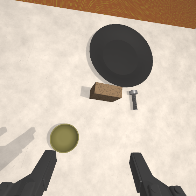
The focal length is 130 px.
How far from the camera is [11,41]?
42.9cm

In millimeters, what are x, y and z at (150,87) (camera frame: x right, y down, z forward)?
(219, -44, 530)

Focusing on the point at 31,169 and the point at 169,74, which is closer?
the point at 31,169

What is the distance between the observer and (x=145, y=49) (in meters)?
0.538

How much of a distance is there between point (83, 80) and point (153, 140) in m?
0.347

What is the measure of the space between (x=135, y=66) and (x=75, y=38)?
263 mm

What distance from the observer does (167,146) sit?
497 millimetres

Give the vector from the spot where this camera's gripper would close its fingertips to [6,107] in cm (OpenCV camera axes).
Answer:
(-27.3, -2.2, 27.7)

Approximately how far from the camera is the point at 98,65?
1.549 ft

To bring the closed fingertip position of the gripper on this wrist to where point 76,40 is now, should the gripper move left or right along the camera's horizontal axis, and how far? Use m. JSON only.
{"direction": "left", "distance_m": 0.080}

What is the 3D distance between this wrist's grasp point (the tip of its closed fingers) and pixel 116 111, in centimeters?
36.9

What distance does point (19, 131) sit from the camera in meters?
0.385

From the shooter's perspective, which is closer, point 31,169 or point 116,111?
point 31,169

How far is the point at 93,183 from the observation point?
1.334 feet

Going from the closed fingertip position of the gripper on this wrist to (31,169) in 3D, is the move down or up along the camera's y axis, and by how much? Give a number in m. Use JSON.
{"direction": "down", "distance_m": 0.158}

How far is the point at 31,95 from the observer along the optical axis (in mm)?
412

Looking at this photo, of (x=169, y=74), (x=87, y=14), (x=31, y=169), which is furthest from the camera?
(x=169, y=74)

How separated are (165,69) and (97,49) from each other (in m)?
0.317

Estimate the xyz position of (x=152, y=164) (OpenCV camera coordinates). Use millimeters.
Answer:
(199, 245, 467)

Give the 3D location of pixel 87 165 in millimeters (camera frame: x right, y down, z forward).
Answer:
(-32, 219, 413)

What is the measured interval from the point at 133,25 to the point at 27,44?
1.463ft

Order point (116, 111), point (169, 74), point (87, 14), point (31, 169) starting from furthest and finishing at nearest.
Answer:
point (169, 74) → point (87, 14) → point (116, 111) → point (31, 169)

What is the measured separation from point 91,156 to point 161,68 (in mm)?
462

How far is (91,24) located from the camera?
518 mm

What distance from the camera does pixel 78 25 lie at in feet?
1.651

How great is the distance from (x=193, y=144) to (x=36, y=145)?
60.5 centimetres

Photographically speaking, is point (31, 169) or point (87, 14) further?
point (87, 14)
